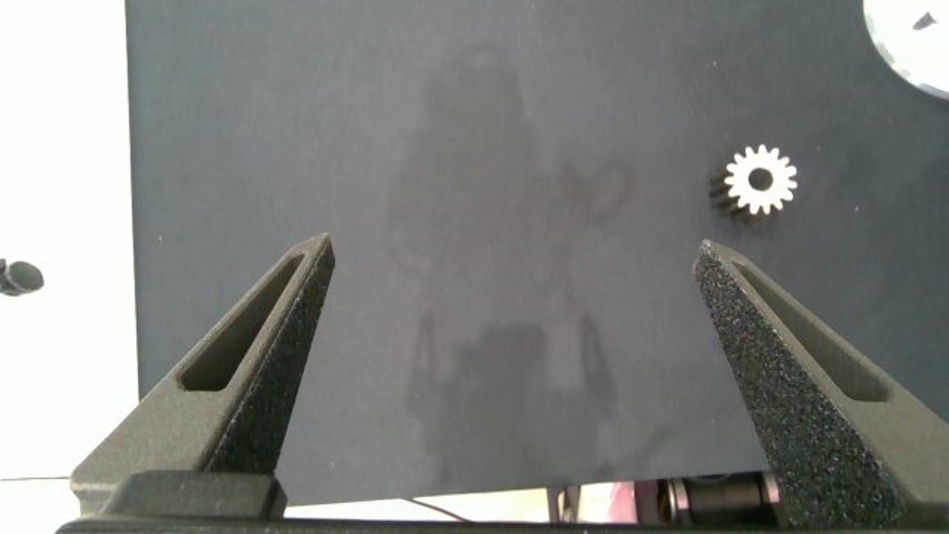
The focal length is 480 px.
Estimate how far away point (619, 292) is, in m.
0.316
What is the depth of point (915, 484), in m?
0.064
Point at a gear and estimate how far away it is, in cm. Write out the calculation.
Location: (756, 184)
Edge pixels: (719, 180), (794, 180)
Size in the image = 794 - 719 = 75 px
Real size ≈ 4.4 cm
Depth = focal length * real size / size in the image = 480 * 4.4 / 75 = 28.2 cm
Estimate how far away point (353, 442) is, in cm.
31.8
